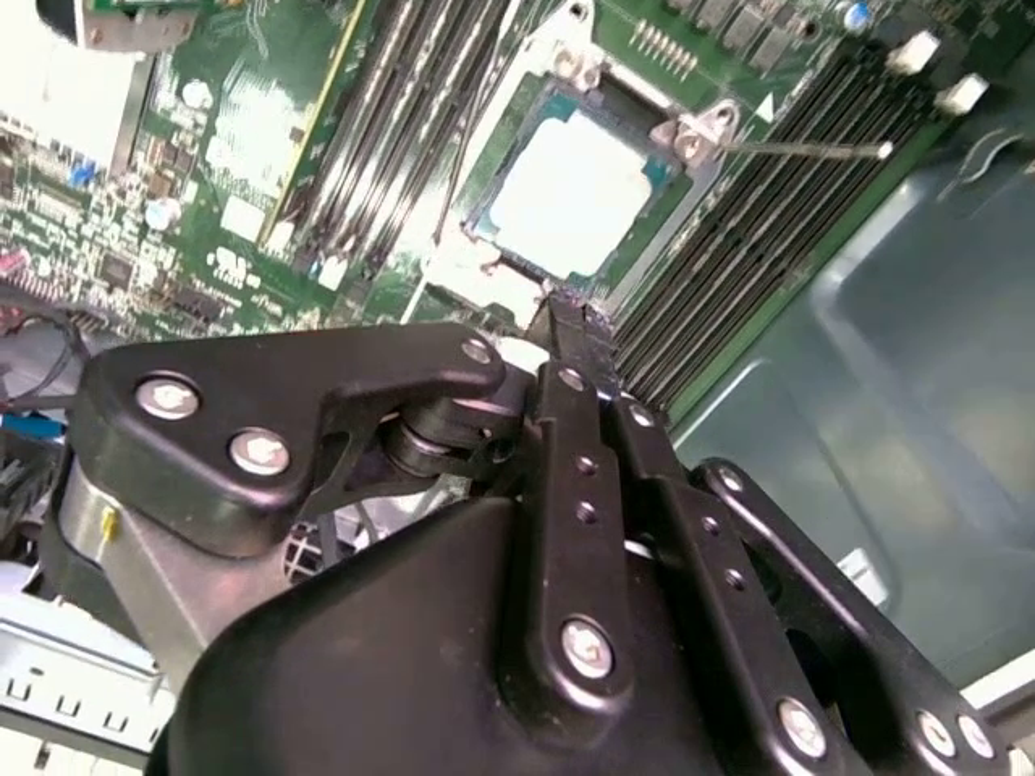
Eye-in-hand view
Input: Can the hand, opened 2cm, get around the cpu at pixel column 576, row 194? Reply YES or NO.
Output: NO
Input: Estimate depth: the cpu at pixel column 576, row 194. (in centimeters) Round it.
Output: 21cm
